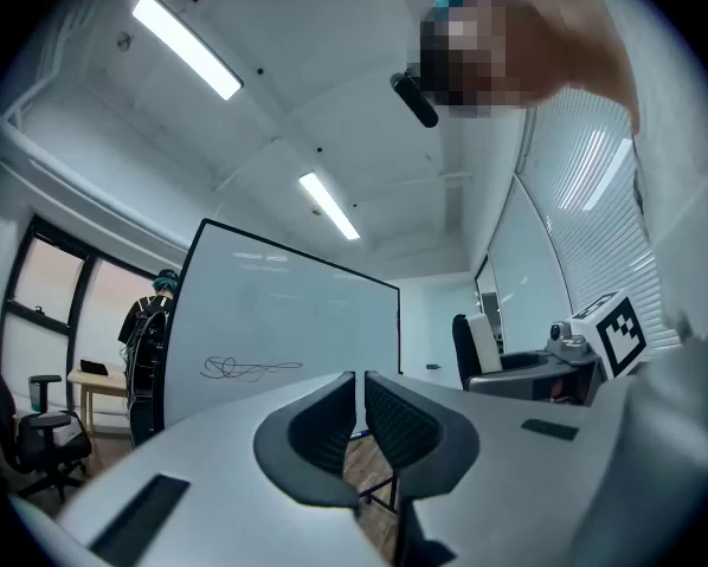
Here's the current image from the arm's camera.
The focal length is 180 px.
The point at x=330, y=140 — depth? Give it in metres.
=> 1.815 m
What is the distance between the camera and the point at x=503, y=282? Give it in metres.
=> 1.544 m
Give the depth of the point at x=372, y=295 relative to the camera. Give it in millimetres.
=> 1104 mm
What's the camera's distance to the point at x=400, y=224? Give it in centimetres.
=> 318.5 cm
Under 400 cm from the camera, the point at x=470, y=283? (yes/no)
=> yes
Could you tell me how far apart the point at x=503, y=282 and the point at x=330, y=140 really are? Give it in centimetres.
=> 251.7 cm
